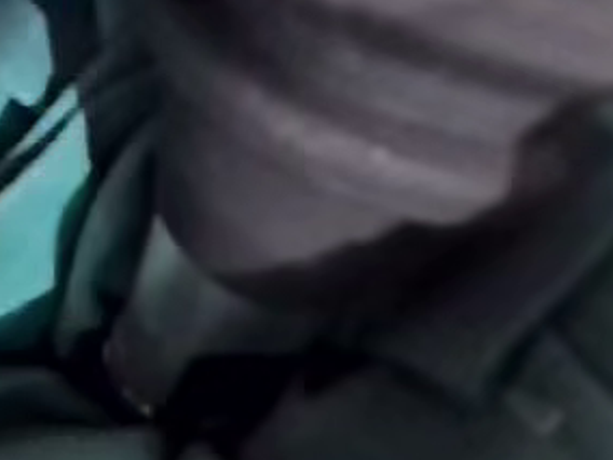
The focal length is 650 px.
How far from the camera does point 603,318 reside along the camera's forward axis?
7.3 centimetres

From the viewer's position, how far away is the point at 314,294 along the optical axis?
81mm

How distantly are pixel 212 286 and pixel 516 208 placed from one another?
0.036 m

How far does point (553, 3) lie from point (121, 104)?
0.050 metres

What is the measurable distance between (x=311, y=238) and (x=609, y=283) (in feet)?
0.099

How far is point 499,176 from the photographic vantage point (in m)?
0.074

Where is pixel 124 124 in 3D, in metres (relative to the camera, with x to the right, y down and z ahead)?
(-0.024, -0.014, 0.082)

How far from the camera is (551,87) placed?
6.9 cm

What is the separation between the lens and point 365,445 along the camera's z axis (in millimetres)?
74

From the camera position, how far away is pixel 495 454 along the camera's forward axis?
2.73 inches

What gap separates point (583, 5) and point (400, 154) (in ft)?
0.070

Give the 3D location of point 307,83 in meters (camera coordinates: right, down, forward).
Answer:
(0.000, -0.015, 0.067)

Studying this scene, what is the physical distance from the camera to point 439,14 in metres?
0.063

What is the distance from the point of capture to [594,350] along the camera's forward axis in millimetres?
72

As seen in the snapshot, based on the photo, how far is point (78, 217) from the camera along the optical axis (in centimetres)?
8.3

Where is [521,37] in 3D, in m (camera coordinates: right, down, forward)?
(0.020, -0.018, 0.065)

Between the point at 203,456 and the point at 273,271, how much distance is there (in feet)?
0.073
